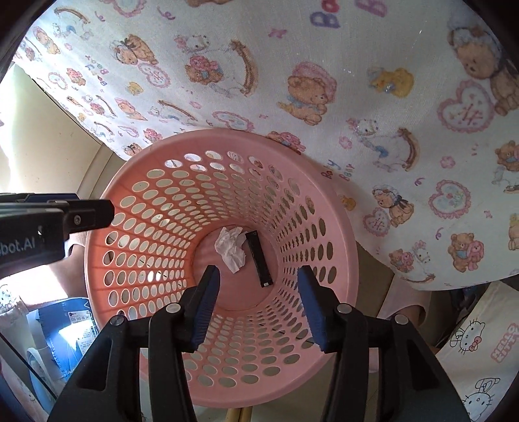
Is the tissue more than 0.03m in width? Reply YES or NO.
YES.
How far should the tissue at (227, 245) move left/right, up/down and forward/back, in the camera's frame, to reach where the pink perforated basket at (199, 182) is? [meters] Positive means left and down and forward.
+0.017, -0.090, -0.113
